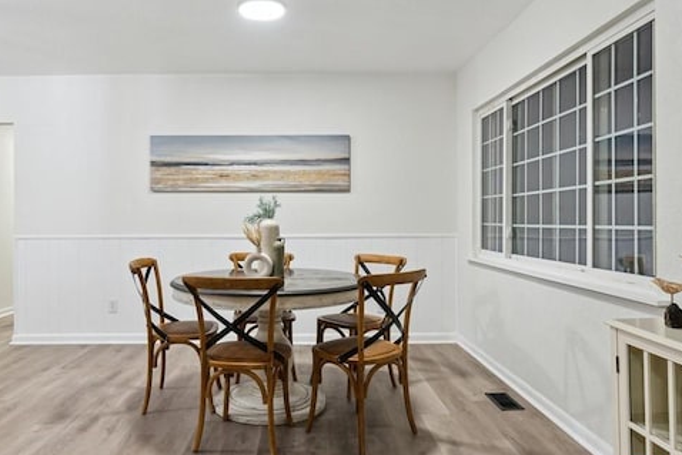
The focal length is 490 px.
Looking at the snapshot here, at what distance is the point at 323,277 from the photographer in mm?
2966

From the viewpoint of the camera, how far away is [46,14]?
307 centimetres

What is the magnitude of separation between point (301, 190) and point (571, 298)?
8.29 ft

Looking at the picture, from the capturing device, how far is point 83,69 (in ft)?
13.8

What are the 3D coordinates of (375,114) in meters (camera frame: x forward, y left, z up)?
(4.60, -0.32, 1.05)

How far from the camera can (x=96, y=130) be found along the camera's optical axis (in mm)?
4402

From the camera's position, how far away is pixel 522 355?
327 centimetres

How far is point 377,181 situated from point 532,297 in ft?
6.29

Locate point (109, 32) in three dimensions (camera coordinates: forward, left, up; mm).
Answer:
(3388, 1670, 1407)

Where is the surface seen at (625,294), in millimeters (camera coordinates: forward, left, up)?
(2189, -1206, -285)

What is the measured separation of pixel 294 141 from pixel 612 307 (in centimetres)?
297

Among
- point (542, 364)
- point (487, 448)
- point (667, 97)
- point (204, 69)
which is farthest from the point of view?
point (204, 69)

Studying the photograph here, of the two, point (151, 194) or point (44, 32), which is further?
point (151, 194)

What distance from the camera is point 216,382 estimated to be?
3.32m

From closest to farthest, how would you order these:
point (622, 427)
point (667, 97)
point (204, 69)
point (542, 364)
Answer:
point (622, 427), point (667, 97), point (542, 364), point (204, 69)

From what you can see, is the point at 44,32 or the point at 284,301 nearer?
the point at 284,301

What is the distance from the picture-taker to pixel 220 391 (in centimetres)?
316

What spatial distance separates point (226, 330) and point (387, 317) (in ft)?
2.83

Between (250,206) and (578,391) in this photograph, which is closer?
(578,391)

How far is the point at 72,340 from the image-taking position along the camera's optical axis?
437 cm

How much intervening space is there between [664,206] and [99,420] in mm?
2961

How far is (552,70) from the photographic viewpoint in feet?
9.80

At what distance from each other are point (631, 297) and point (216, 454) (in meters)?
1.98
